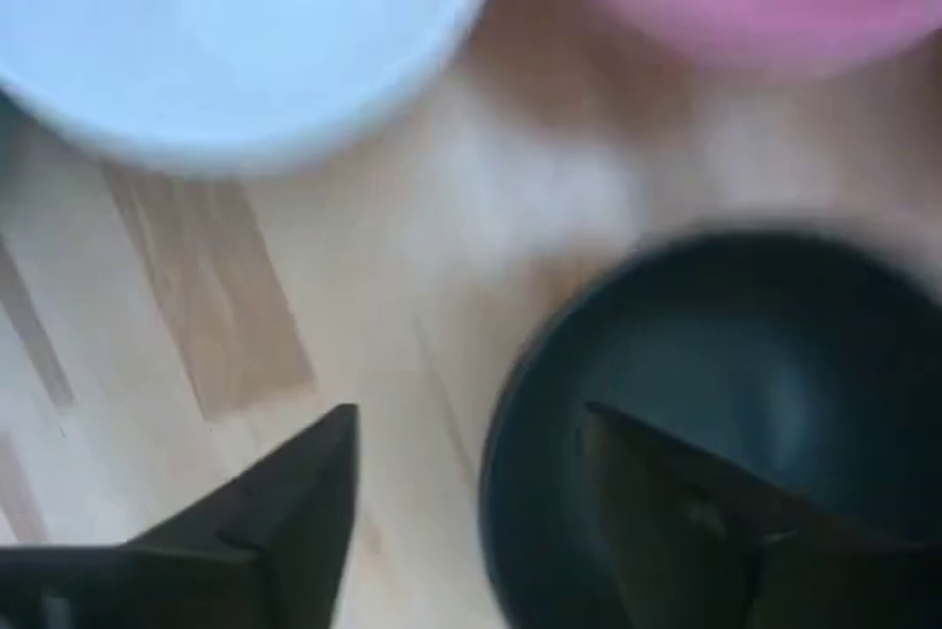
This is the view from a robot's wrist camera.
How far in the gripper's pointing direction does the pink bowl at [816, 36] lie beyond the fingertips, in centimeters? Just the number.

7.7

Which vertical adjustment, up or down in the camera picture, aims the jaws straight at the pink bowl at [816, 36]?

up

how far ahead of the gripper tips is the black bowl at [757, 339] along its axis
Answer in centimeters. Just the number.

11.1

How much lateral travel brings the tool tip in line with the black bowl at [757, 339], in centimeters? Just the number. Use signs: + is right.

12.3

